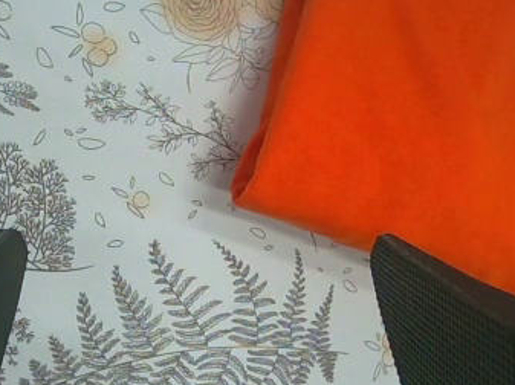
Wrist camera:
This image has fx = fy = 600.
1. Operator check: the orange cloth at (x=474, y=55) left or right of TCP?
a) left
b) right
b
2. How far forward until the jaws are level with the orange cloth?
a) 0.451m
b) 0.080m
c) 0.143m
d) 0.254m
c
